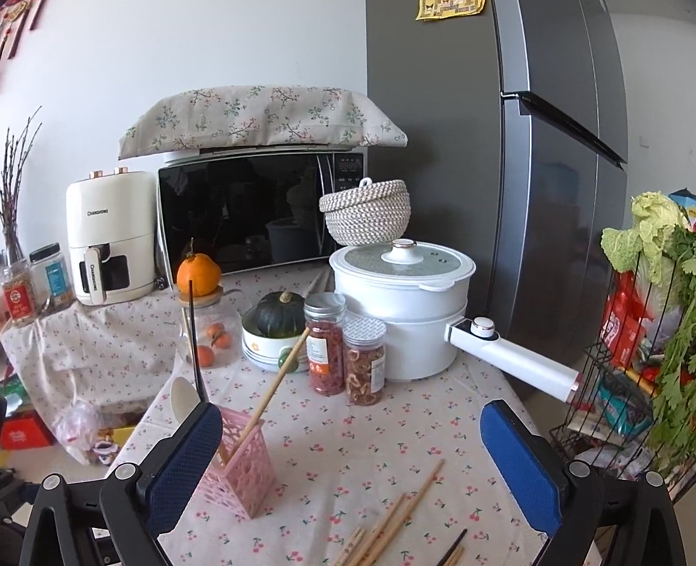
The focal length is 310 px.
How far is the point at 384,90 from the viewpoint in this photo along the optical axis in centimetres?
83.6

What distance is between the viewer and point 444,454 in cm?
33.5

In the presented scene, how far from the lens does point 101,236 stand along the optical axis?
1.665ft

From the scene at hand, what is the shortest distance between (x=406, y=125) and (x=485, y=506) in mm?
867

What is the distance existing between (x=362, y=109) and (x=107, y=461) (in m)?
1.070

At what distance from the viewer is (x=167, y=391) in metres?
0.436

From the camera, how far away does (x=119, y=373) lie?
56.1 cm

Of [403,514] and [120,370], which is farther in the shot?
[120,370]

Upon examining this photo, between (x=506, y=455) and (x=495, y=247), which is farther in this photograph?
(x=495, y=247)

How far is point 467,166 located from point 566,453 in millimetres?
619

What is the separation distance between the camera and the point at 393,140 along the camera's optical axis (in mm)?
627

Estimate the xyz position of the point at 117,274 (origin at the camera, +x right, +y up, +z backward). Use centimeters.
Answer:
(-50.4, 3.3, -54.8)

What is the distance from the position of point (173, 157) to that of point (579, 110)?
917 mm

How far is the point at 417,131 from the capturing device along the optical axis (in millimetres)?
753

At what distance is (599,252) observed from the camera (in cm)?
78.1

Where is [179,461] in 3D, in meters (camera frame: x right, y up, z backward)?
(-0.049, -0.050, -0.069)

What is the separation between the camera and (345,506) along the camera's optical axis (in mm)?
272

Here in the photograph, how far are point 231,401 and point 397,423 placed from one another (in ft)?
0.826

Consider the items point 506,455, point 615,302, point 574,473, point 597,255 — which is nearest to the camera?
point 574,473

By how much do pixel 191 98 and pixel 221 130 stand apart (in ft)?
0.315

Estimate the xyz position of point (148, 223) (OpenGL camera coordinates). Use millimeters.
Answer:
(-455, 147, -603)

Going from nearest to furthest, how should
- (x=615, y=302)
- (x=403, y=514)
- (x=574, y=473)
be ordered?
1. (x=574, y=473)
2. (x=403, y=514)
3. (x=615, y=302)

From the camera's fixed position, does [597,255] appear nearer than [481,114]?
No
